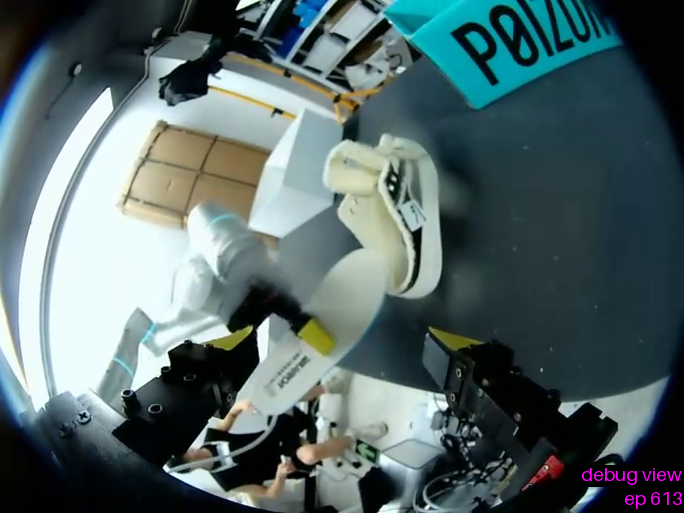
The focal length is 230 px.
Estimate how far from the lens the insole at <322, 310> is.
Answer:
26.9 centimeters.
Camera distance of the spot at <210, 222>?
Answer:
34.2 centimeters.
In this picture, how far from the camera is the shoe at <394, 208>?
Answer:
24.3 centimeters.
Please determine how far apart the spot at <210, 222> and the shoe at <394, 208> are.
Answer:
30.3 centimeters.
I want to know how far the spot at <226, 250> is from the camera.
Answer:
30.1 centimeters.
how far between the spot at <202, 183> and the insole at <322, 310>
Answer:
155.5 centimeters.
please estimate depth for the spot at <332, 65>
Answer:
172.0 centimeters.
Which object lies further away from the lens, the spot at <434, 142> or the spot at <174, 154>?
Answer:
The spot at <174, 154>.
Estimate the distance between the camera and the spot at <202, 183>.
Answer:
134.0 centimeters.
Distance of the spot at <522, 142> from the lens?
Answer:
18.7 centimeters.
